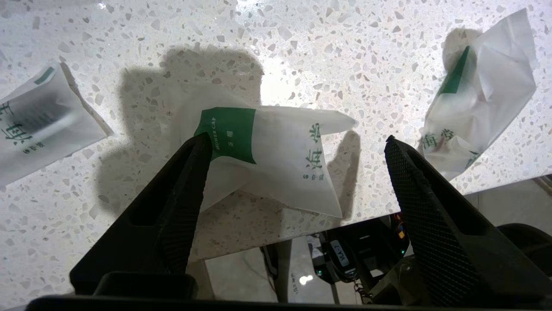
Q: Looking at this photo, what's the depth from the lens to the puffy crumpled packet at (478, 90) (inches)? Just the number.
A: 5.7
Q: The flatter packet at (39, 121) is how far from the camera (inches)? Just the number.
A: 4.7
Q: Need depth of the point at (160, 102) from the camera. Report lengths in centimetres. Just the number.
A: 14.0
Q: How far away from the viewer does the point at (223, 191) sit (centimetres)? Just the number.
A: 13.9
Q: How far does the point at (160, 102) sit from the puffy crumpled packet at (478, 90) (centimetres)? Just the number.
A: 16.4
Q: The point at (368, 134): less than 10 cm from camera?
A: no
